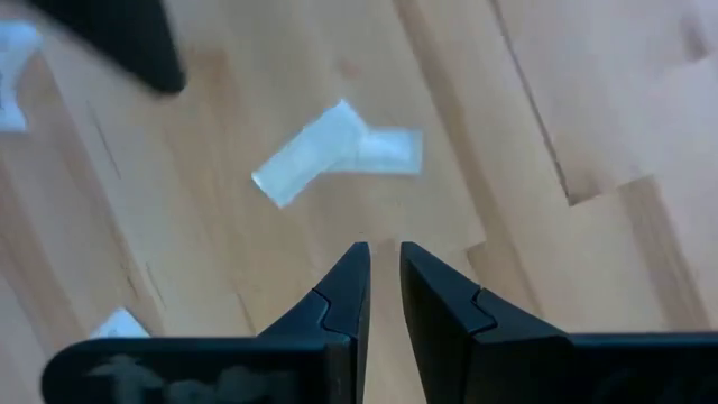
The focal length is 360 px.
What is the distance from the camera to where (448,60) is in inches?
7.20

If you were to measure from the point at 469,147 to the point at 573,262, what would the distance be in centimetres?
7.9

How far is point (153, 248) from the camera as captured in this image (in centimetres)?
19.6

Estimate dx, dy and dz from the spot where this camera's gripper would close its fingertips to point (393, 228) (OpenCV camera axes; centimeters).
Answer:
(0.8, -0.4, 8.0)

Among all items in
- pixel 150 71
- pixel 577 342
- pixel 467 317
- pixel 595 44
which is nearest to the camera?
pixel 577 342

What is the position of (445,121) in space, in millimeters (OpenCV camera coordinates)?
(45, -40, 185)

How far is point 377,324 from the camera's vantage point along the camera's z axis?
0.631 ft

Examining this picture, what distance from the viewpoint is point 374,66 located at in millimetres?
185

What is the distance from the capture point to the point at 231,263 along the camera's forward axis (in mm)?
194

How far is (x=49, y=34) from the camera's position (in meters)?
0.191

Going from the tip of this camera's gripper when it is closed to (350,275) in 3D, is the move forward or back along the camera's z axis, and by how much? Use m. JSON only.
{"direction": "back", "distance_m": 0.027}

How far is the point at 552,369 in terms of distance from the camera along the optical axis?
0.041 meters

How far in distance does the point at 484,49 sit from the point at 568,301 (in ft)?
0.443

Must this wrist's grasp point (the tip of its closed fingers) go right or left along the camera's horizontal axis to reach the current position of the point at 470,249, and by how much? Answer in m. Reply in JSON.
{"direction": "right", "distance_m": 0.048}

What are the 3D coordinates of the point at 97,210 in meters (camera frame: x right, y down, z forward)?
(-0.141, 0.005, 0.196)

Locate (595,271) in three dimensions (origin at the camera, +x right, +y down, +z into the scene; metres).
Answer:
(0.122, 0.036, 0.185)

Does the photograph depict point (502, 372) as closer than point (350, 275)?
Yes

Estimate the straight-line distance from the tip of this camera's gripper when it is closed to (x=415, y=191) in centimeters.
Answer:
8.4

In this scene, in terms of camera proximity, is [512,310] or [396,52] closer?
[512,310]

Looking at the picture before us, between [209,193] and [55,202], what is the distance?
0.283ft

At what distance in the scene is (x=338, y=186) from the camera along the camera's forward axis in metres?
0.189

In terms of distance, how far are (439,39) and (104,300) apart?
0.740 ft

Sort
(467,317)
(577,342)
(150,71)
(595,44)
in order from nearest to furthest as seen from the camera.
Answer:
(577,342), (467,317), (150,71), (595,44)

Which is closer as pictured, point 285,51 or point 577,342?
point 577,342

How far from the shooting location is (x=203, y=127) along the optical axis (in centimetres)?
19.1

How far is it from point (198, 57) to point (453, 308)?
183 millimetres

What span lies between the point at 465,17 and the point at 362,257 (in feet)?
0.483
